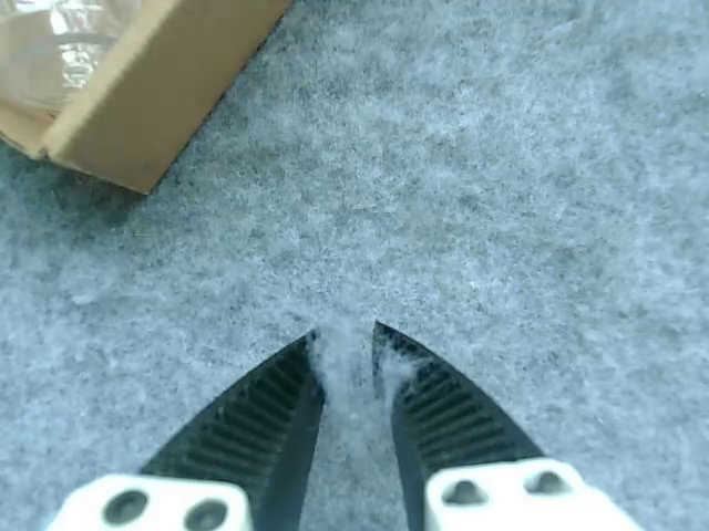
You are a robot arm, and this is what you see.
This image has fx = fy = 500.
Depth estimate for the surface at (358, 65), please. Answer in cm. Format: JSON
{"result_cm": 14}

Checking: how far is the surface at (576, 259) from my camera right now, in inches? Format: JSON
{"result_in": 5}

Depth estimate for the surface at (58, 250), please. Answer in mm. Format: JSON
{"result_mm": 142}

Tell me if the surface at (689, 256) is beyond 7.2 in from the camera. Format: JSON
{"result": false}

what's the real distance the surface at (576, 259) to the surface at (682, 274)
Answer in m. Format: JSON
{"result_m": 0.03}

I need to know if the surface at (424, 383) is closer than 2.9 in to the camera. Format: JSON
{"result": false}

